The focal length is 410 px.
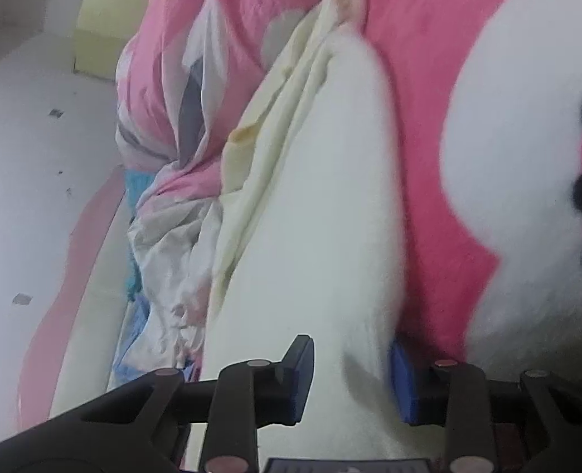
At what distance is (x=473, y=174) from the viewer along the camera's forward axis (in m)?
0.132

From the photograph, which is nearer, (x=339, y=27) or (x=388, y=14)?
(x=388, y=14)

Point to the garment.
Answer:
(329, 194)

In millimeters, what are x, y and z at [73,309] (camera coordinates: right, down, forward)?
(-913, 288, 1550)

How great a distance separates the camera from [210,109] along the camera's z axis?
0.618m

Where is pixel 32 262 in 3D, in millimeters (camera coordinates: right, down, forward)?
(-1182, 106, 1628)

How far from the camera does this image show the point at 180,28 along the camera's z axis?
0.587 m

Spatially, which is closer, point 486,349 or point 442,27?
point 486,349

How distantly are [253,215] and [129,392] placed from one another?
427 mm

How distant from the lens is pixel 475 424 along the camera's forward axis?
64 millimetres

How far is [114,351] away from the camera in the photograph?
147.1 cm

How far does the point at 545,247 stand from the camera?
10.7cm

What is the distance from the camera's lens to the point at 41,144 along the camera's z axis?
2.041m

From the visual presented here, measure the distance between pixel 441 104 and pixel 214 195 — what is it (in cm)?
60.7

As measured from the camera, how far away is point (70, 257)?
1.683 m

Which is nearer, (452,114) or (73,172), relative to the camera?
(452,114)

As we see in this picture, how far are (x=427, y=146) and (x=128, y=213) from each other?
1884 mm

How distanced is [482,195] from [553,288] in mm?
39
